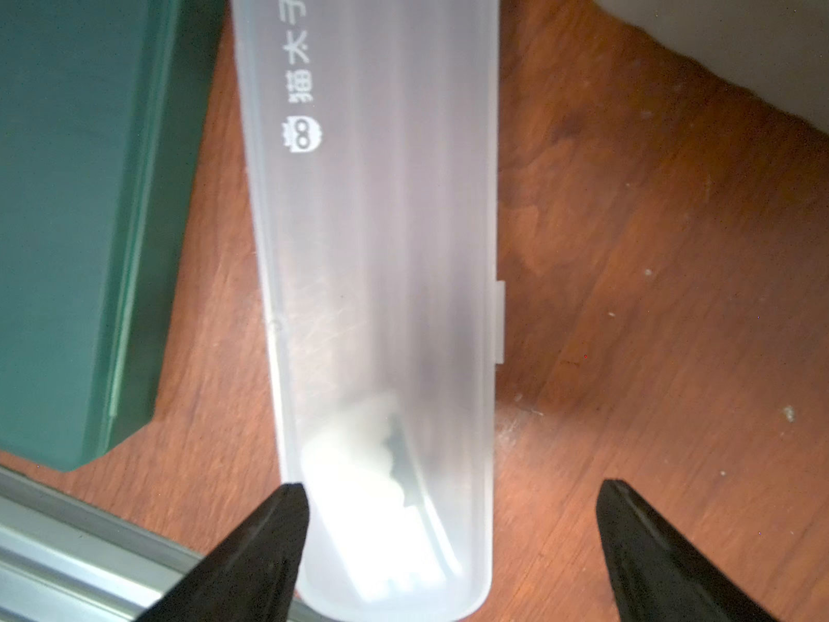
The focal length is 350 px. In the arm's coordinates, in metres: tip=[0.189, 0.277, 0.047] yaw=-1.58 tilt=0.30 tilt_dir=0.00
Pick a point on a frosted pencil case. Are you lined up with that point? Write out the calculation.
Frosted pencil case: pixel (383, 270)
Going straight down, the gripper lands at: (461, 435)
Gap right in the picture: about -0.028 m
Gap up in the picture: about 0.058 m
Picture right, in the arm's axes = (cos(yaw), sin(yaw)) = (cos(-1.58), sin(-1.58)) = (-0.009, -1.000)
Picture up, in the arm's axes = (-sin(yaw), cos(yaw)) = (1.000, -0.009)
Move = gap right * picture right + gap up * picture up = -0.028 * (-0.009, -1.000) + 0.058 * (1.000, -0.009) = (0.058, 0.027) m
Goal = tip + move = (0.189, 0.277) + (0.058, 0.027) = (0.247, 0.304) m
Distance to move = sqrt(0.058^2 + 0.027^2) = 0.064 m
Lined up (within 0.02 m)? 0.064 >= 0.02, so no
